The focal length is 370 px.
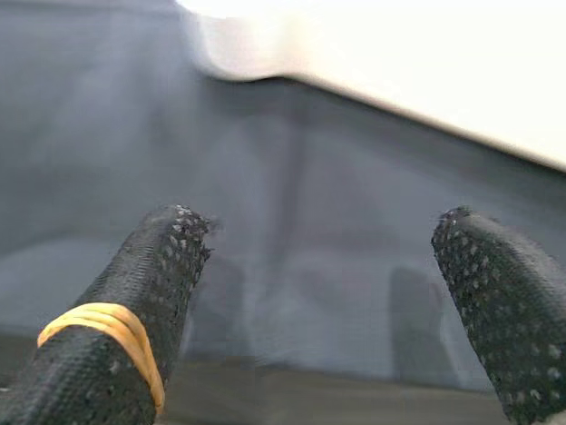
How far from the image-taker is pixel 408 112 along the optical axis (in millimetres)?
171

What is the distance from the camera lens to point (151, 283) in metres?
0.07

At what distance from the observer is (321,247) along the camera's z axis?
5.39 inches

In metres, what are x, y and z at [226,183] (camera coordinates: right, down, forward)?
(-0.023, -0.012, 0.152)

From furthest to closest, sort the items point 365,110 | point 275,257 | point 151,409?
1. point 365,110
2. point 275,257
3. point 151,409

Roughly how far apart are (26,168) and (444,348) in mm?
174

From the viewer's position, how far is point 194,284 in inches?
3.51

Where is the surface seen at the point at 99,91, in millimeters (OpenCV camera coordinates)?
(-92, -61, 185)

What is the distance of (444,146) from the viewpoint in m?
0.17

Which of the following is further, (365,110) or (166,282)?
(365,110)

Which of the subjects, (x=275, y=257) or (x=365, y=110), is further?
(x=365, y=110)

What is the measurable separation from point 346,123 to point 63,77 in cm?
14.9

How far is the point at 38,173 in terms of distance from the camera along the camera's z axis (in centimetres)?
15.4

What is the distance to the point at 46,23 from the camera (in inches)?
8.72

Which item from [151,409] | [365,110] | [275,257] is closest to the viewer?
[151,409]

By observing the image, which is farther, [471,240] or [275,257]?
[275,257]

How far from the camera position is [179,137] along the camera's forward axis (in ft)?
0.55

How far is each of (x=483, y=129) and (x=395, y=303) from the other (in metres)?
0.09

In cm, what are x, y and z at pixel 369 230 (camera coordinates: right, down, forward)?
(3.3, 0.7, 14.1)

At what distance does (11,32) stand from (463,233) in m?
0.26

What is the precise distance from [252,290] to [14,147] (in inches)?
4.94

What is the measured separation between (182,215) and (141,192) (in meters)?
0.07

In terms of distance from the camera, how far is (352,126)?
0.572 ft
